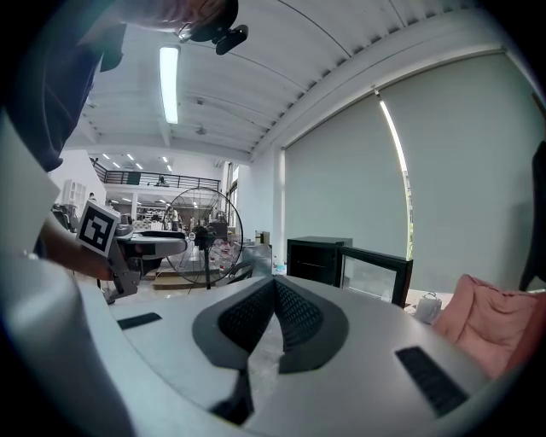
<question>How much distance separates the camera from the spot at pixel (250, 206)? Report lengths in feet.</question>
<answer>10.3</answer>
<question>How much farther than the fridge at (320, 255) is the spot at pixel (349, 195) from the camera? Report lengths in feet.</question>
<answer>1.4</answer>
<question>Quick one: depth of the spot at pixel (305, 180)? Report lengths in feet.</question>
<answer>6.2</answer>
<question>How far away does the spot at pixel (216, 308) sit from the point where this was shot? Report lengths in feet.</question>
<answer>0.2</answer>
